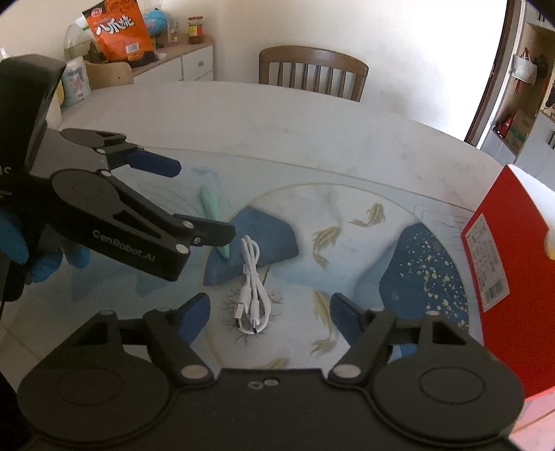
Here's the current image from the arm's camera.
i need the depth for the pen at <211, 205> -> approximately 24 cm
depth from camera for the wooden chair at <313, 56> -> approximately 84 cm
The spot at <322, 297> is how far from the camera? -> approximately 19 cm
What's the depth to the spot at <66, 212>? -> approximately 9 cm
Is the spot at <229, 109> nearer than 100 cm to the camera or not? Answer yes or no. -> yes
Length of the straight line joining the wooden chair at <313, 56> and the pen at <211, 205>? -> approximately 95 cm
